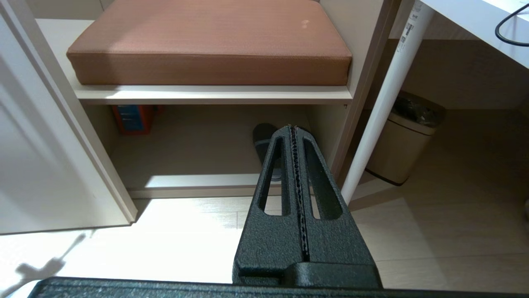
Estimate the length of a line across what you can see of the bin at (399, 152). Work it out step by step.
Actual span ≈ 32.7 cm
Endpoints: (387, 181), (424, 99)
Span in pixels = √((424 - 387)² + (181 - 99)²) = 90 px
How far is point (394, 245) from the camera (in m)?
0.847
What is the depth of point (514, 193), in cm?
100.9
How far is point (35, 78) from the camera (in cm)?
49.2
